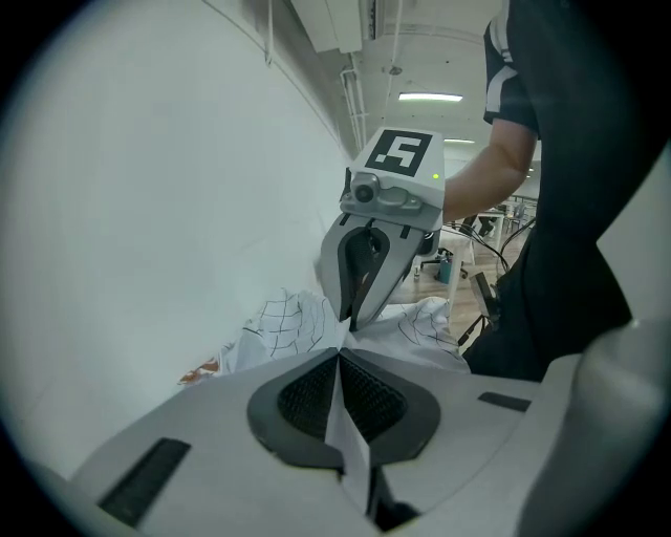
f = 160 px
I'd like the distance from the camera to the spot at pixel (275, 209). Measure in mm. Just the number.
725

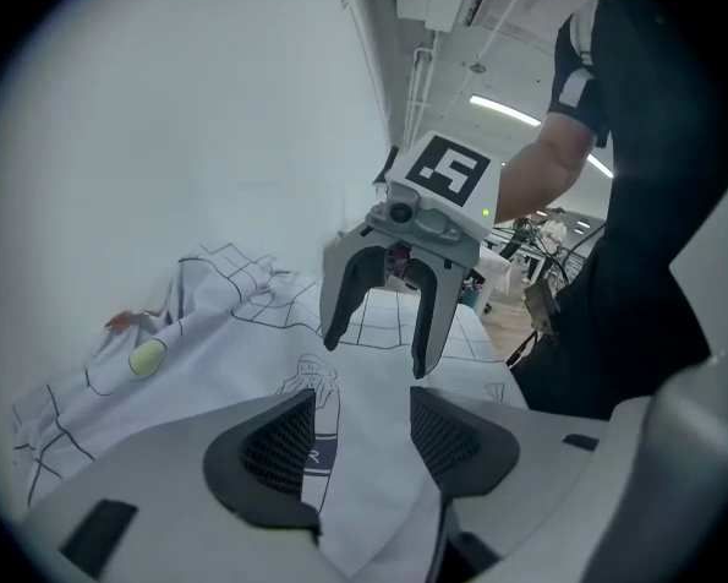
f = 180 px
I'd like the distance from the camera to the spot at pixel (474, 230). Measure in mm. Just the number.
128

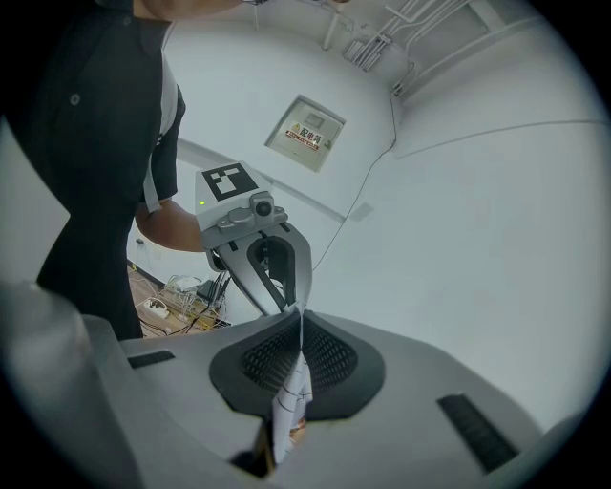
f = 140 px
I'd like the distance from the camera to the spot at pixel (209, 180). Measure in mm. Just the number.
143

